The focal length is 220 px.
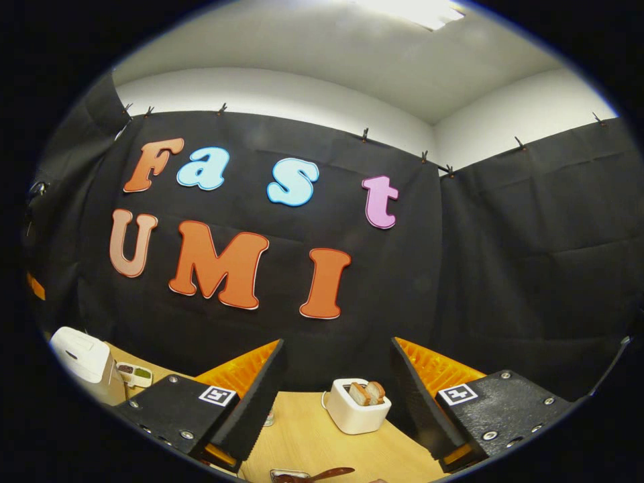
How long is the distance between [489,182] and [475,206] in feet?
0.57

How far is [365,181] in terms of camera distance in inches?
35.95

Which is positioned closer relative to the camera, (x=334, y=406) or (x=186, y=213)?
(x=334, y=406)

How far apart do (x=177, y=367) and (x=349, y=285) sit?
2.804 feet

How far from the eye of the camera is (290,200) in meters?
0.80

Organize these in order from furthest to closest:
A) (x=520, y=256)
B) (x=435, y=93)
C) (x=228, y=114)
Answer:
(x=435, y=93) → (x=228, y=114) → (x=520, y=256)

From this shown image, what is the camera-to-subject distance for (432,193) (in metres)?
1.07

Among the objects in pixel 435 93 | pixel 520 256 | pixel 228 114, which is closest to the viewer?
pixel 520 256

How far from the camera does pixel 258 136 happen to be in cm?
82.6

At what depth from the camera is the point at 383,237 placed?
884 millimetres

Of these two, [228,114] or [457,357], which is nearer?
[457,357]

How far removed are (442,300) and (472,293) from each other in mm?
175

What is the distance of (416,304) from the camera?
86.0 cm

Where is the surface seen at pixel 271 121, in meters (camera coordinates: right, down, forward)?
(-0.251, -0.643, 0.857)

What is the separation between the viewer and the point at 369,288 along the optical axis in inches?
32.31

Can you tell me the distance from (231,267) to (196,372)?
1.779ft

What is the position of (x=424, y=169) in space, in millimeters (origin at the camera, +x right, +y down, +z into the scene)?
(599, -489, 1100)

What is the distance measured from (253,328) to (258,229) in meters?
0.41

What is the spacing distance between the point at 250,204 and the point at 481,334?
3.462 feet

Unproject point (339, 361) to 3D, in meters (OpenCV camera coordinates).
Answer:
(0.062, 0.539, 0.731)

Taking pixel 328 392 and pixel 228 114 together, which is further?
pixel 228 114

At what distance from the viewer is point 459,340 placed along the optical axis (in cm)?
66.6

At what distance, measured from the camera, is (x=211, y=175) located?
748 millimetres
